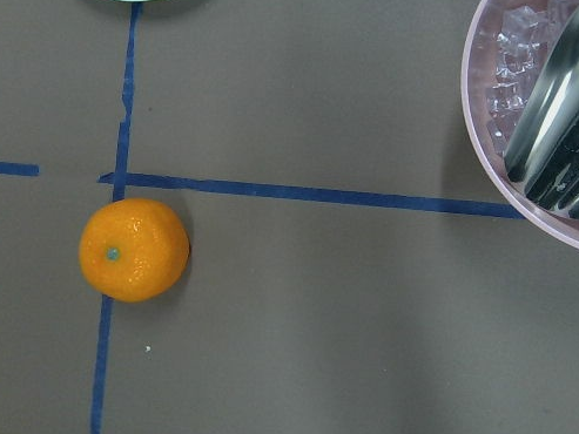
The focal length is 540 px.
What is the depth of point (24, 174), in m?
0.45
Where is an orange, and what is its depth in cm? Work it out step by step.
Position in the image: (133, 242)
Edge pixels: (79, 249), (188, 249)
Size in the image = 188 - 79 = 109 px
Actual size ~ 7.4 cm
Depth = focal length * actual size / size in the image = 540 * 7.4 / 109 = 36.7 cm
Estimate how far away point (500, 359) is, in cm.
39.0
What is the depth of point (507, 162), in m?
0.33
